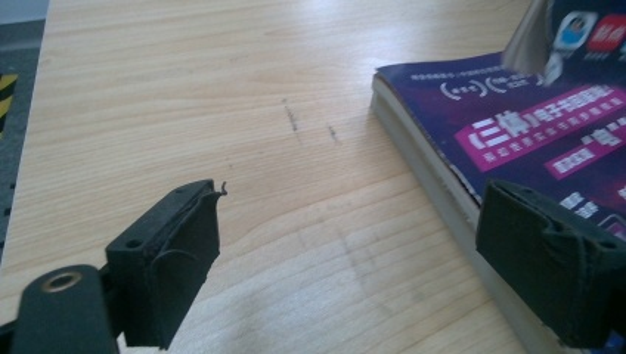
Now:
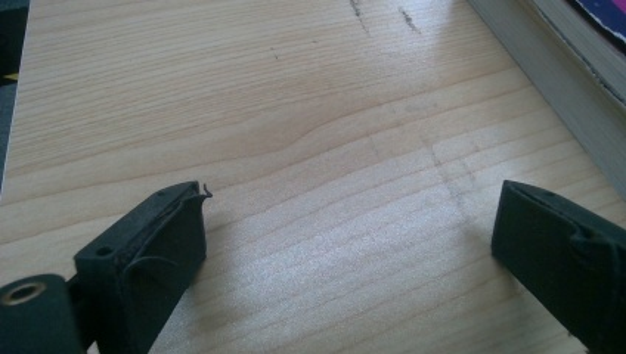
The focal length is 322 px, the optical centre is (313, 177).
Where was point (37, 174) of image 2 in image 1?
[29, 271]
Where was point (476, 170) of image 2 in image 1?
[375, 255]
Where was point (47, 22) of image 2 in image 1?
[44, 136]
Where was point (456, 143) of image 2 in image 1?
[363, 235]
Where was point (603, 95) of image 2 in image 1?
[454, 202]
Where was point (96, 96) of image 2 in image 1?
[83, 201]
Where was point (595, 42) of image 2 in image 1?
[443, 168]
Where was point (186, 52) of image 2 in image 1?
[159, 162]
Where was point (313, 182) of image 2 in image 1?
[255, 269]
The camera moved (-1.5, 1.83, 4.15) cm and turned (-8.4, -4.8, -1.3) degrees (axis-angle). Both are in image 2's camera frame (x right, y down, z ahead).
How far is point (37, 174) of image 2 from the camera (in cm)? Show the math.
In image 1: (29, 271)
Lens distortion: small
Corrected for the turn = (29, 271) rotated by (8.4, 4.8, 1.3) degrees = (79, 212)
Disparity in x = 79 - 37 = 42 px
Pixels from centre = 79 - 313 = -234 px
Depth = (focal length · move right - pixels from centre · move ahead) / disparity = (322 · (-1.5) - (-234) · 4.15) / 42 = (-483 - (-971.1)) / 42 = 488.1 / 42 = 11.6 cm
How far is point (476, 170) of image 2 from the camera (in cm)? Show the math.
In image 1: (375, 255)
Lens distortion: small
Corrected for the turn = (375, 255) rotated by (8.4, 4.8, 1.3) degrees = (400, 209)
Disparity in x = 400 - 476 = -76 px
Pixels from centre = 400 - 313 = 87 px
Depth = (focal length · move right - pixels from centre · move ahead) / disparity = (322 · (-1.5) - 87 · 4.15) / (-76) = (-483 - 361.05) / (-76) = -844.05 / (-76) = 11.1 cm
